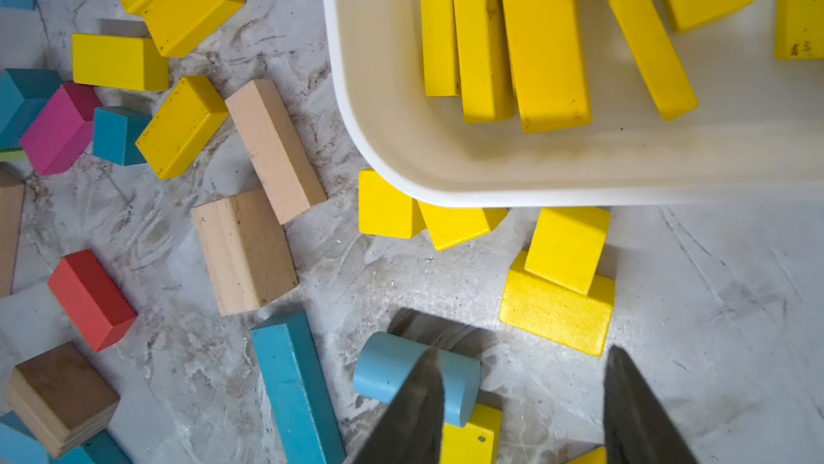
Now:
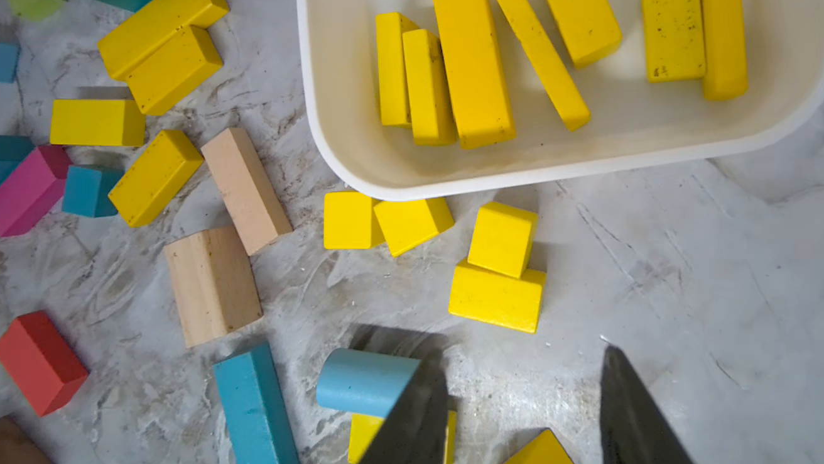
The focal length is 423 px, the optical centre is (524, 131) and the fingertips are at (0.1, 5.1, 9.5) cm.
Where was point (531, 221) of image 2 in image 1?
[604, 228]
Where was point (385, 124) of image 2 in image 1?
[429, 94]
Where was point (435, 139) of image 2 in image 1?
[490, 117]
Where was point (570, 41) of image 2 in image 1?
[678, 1]
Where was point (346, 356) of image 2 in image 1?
[382, 343]
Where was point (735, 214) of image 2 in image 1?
out of view
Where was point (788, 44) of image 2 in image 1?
out of view
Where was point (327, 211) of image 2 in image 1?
[362, 188]
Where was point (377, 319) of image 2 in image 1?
[419, 304]
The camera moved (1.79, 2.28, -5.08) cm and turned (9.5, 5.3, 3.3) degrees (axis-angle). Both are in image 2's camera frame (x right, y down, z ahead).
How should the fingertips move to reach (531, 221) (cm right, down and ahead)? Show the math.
Same point in image 1: (604, 228)
Lens distortion: small
Corrected for the turn = (604, 228) rotated by (-9.5, -5.3, -3.3) degrees = (575, 300)
Disparity in y = 300 - 221 = 79 px
Pixels from centre = 300 - 131 = 169 px
Depth = (focal length * move down - pixels from centre * move ahead) / disparity = (423 * 2.28 - 169 * (-5.08)) / 79 = (964.44 - (-858.52)) / 79 = 1822.96 / 79 = 23.1 cm
Right of the camera ~ 0.4 cm
Down from the camera ~ 4.6 cm
From the fingertips = (right, down, depth) - fingertips = (0.4, 4.6, 23.1) - (0.1, 5.1, 9.5) = (0.3, -0.5, 13.6) cm
Would closing now pinch that exact spot? no
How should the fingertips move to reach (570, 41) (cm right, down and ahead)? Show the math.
Same point in image 1: (678, 1)
Lens distortion: small
Corrected for the turn = (678, 1) rotated by (-9.5, -5.3, -3.3) degrees = (625, 70)
Disparity in x = 625 - 570 = 55 px
Pixels from centre = 625 - 524 = 101 px
Depth = (focal length * move right - pixels from centre * move ahead) / disparity = (423 * 1.79 - 101 * (-5.08)) / 55 = (757.17 - (-513.08)) / 55 = 1270.25 / 55 = 23.1 cm
Right of the camera ~ 2.5 cm
Down from the camera ~ -4.5 cm
From the fingertips = (right, down, depth) - fingertips = (2.5, -4.5, 23.1) - (0.1, 5.1, 9.5) = (2.4, -9.6, 13.6) cm
Would closing now pinch that exact spot? no
